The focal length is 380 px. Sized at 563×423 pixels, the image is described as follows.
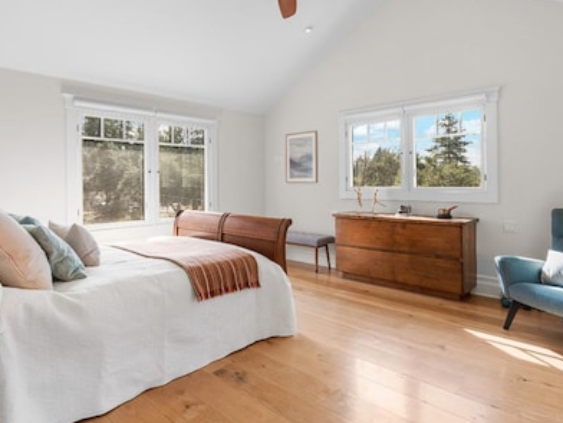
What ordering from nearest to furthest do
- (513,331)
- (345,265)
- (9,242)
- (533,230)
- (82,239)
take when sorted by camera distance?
(9,242) → (82,239) → (513,331) → (533,230) → (345,265)

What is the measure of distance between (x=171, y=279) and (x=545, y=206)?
3.35 metres

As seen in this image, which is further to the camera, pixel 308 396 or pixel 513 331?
pixel 513 331

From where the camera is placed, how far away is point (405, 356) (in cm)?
258

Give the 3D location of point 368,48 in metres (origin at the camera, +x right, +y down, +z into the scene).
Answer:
(1.09, -2.05, 4.62)

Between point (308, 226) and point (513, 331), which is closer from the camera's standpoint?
point (513, 331)

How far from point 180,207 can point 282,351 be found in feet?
10.0

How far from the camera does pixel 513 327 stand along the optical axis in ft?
9.86

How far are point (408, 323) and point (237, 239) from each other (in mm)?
1538

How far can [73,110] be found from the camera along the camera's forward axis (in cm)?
417

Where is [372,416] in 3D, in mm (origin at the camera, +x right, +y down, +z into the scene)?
(453, 999, 1953)

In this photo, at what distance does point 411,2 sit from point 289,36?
4.76 feet

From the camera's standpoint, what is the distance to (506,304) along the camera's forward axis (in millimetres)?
3467

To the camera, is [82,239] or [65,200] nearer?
[82,239]

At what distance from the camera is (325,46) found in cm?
491

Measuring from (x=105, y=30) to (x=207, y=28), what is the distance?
0.99 metres

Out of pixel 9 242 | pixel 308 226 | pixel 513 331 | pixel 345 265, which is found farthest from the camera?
pixel 308 226

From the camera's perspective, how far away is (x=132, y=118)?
4657 millimetres

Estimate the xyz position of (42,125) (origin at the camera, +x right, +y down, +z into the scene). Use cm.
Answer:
(-247, -90, 398)

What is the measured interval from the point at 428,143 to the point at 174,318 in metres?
3.30

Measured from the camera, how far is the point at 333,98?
16.5 ft

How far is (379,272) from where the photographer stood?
4.18 meters

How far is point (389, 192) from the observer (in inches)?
180
